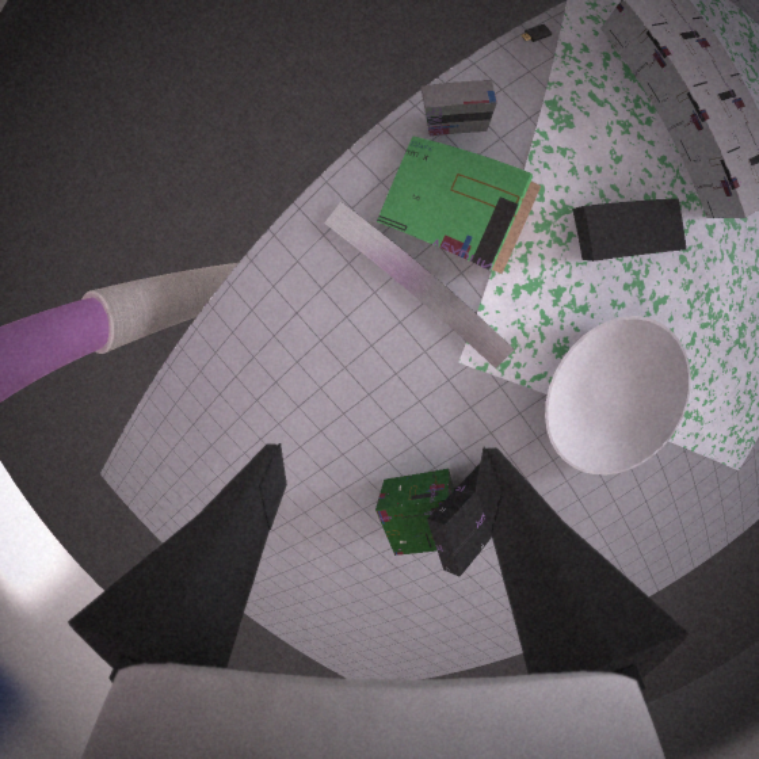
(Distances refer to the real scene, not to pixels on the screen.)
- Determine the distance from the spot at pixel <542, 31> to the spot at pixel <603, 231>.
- 20.8 centimeters.
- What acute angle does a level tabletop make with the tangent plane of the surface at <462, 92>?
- 0 deg.
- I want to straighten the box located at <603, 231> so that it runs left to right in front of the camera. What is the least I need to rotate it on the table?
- 15 deg.
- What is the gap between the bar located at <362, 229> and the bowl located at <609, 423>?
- 4.4 centimeters.
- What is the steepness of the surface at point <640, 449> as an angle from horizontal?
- 49 deg.
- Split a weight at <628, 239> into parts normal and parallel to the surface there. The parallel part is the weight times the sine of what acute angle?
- 0 deg.
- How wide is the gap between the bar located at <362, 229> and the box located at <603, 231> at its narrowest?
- 10.7 centimeters.
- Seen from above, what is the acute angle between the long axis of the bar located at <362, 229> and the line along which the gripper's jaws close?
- 38 deg.
